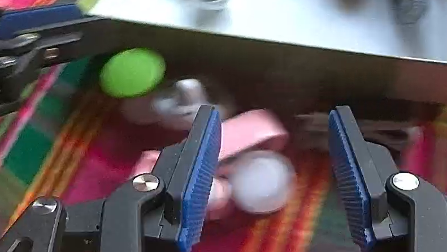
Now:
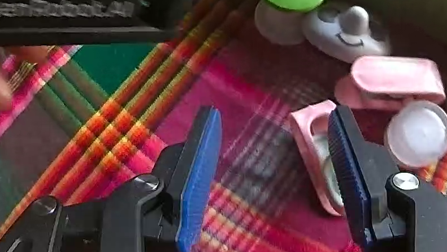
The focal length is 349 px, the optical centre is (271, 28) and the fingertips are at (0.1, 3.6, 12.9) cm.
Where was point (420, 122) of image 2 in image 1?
[253, 174]
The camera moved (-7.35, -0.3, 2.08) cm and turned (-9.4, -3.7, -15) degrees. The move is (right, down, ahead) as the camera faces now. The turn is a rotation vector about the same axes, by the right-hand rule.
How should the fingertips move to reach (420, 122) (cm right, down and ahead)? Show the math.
In image 1: (253, 174)
Lens distortion: too large to triangulate
Depth by eye ≈ 13.3 cm
Right of the camera ≈ 6.3 cm
Down from the camera ≈ 4.0 cm
From the fingertips = (right, down, depth) − fingertips = (6.3, 4.0, 13.3) − (0.1, 3.6, 12.9) = (6.2, 0.4, 0.4) cm
Between the fingers? no
